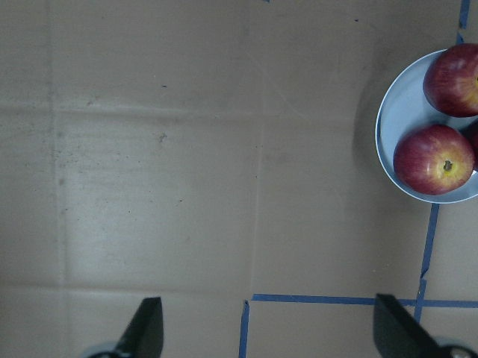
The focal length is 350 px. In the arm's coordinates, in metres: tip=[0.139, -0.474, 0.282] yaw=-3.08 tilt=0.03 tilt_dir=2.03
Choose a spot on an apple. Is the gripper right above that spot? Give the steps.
Apple: pixel (434, 156)
Spot straight below the gripper: (248, 198)
Gap right in the picture ≈ 0.195 m
Gap up in the picture ≈ 0.055 m
Picture right, in the arm's axes = (cos(yaw), sin(yaw)) = (cos(-3.08), sin(-3.08)) = (-0.998, -0.062)
Picture up, in the arm's axes = (-sin(yaw), cos(yaw)) = (0.062, -0.998)
Move = gap right * picture right + gap up * picture up = 0.195 * (-0.998, -0.062) + 0.055 * (0.062, -0.998) = (-0.191, -0.067) m
New position = tip + move = (0.139, -0.474) + (-0.191, -0.067) = (-0.052, -0.541) m
Distance to move = sqrt((-0.191)^2 + (-0.067)^2) = 0.202 m
Lined up (within 0.02 m)? 0.202 >= 0.02, so no
